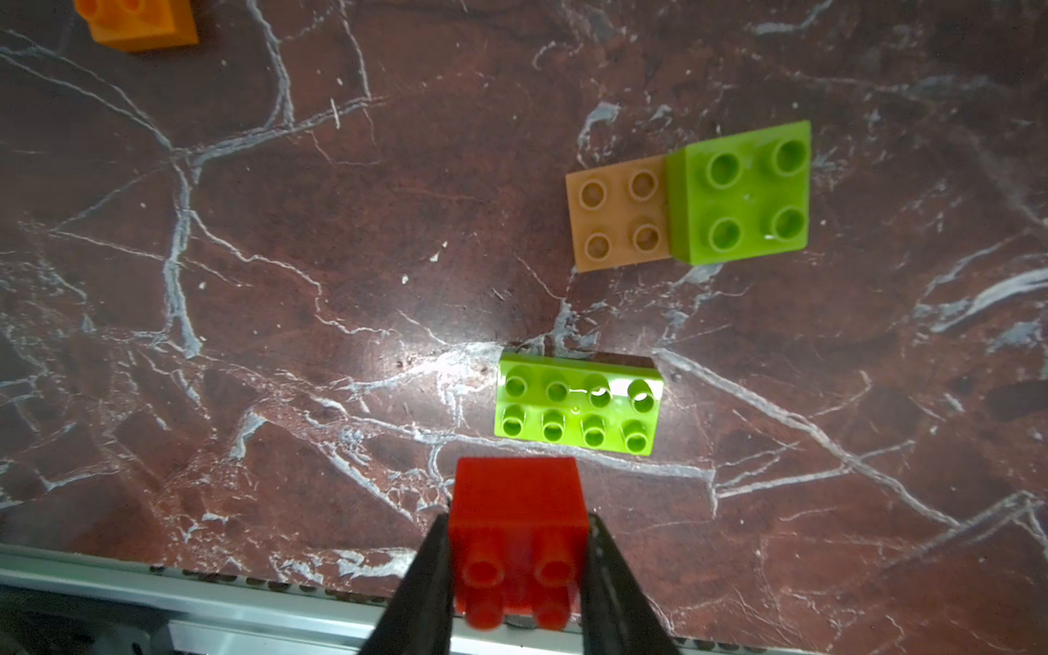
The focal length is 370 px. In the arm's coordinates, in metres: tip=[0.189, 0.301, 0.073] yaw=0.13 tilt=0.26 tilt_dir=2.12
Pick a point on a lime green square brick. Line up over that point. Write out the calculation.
Lime green square brick: at (562, 401)
Spot straight below the gripper: (517, 531)
Gap right in the picture ≈ 0.011 m
Gap up in the picture ≈ 0.011 m
Picture right, in the arm's axes = (cos(yaw), sin(yaw)) = (cos(0.13), sin(0.13)) = (0.992, 0.130)
Picture up, in the arm's axes = (-sin(yaw), cos(yaw)) = (-0.130, 0.992)
Move = gap right × picture right + gap up × picture up = 0.011 × (0.992, 0.130) + 0.011 × (-0.130, 0.992) = (0.009, 0.012) m
New position = tip + move = (0.189, 0.301) + (0.009, 0.012) = (0.198, 0.313) m
Length of the move = √(0.009² + 0.012²) = 0.015 m
Lined up before the move (within 0.02 m)? 0.015 < 0.02, so yes
